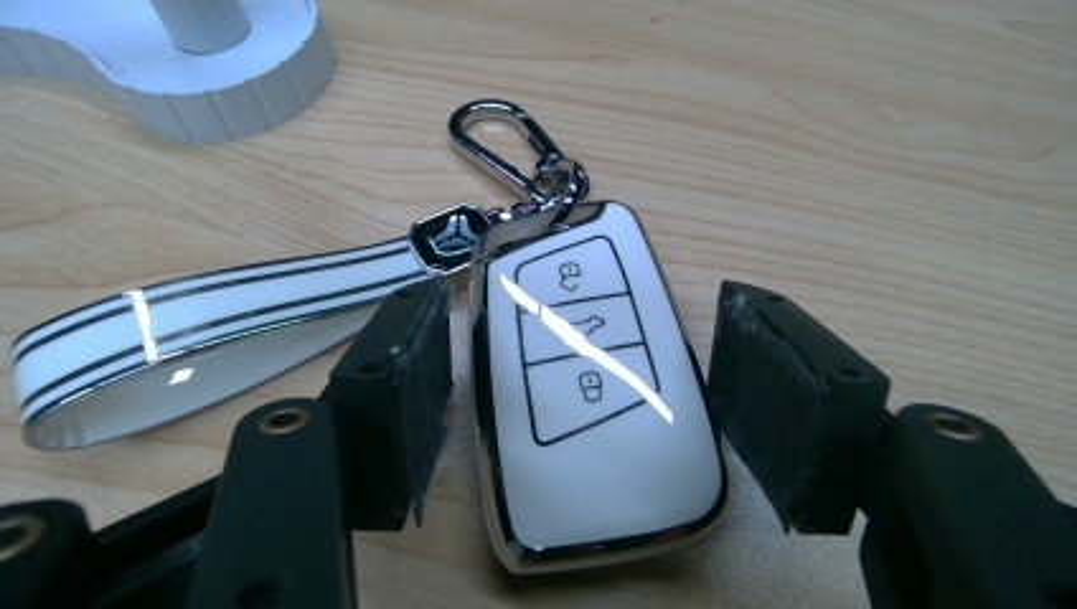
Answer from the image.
The white key fob is fixed. To meet it, should the chrome carabiner go farther from the camera or closer to the camera? Reply with one of those two words. Closer
Is the white key fob small enough across to fit between gripper fingers set to 7cm? Yes
To put the chrome carabiner at the white key fob, which way in the frame must it move? Answer with up or down. Down
